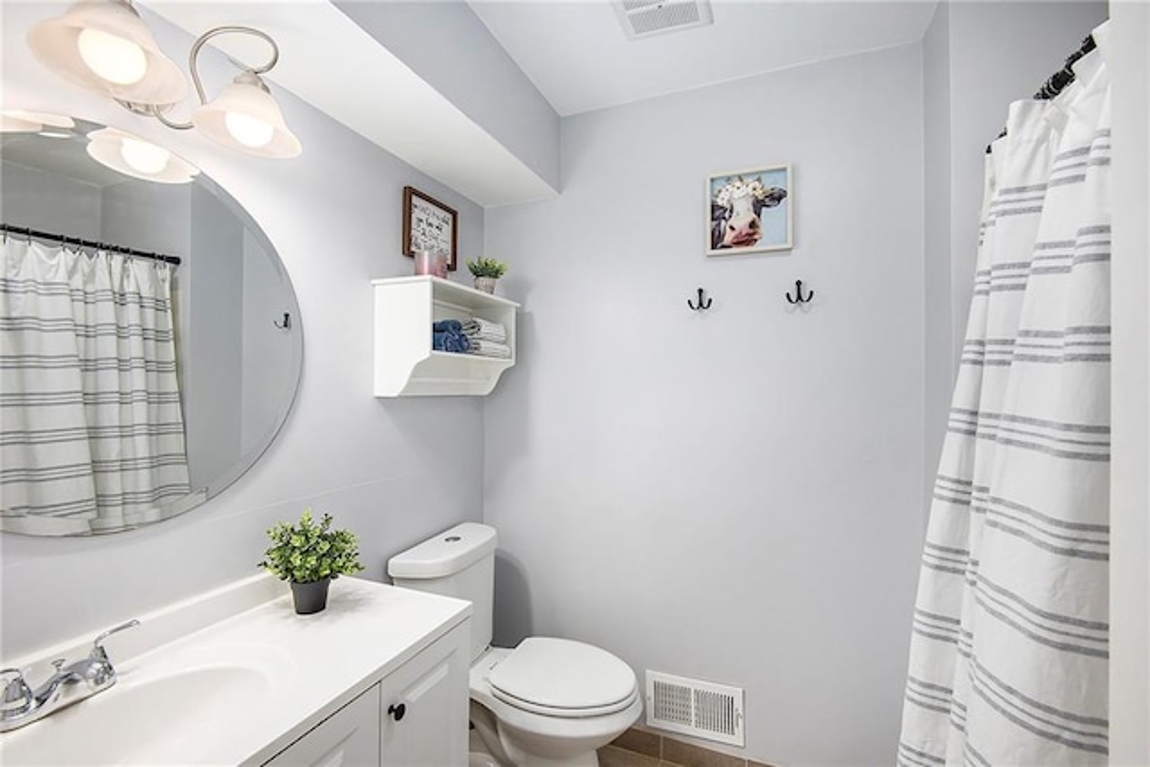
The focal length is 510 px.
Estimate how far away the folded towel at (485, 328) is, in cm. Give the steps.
Edges: (462, 326), (506, 333)
Physical span ≈ 15.9 cm
Apparent span = √((506 − 462)² + (333 − 326)²) = 45 px
Distance from the camera = focal length × physical span / apparent span = 510 × 15.9 / 45 = 180.2 cm
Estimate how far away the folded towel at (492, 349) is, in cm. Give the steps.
Edges: (469, 346), (511, 352)
Physical span ≈ 15.2 cm
Apparent span = √((511 − 469)² + (352 − 346)²) = 42 px
Distance from the camera = focal length × physical span / apparent span = 510 × 15.2 / 42 = 184.6 cm
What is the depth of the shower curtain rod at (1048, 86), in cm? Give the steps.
Edges: (1094, 37), (990, 153)
Physical span ≈ 28.9 cm
Apparent span = √((1094 − 990)² + (153 − 37)²) = 156 px
Distance from the camera = focal length × physical span / apparent span = 510 × 28.9 / 156 = 94.5 cm
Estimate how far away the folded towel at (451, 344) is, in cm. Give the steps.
Edges: (432, 341), (470, 344)
Physical span ≈ 12.5 cm
Apparent span = √((470 − 432)² + (344 − 341)²) = 38 px
Distance from the camera = focal length × physical span / apparent span = 510 × 12.5 / 38 = 167.8 cm
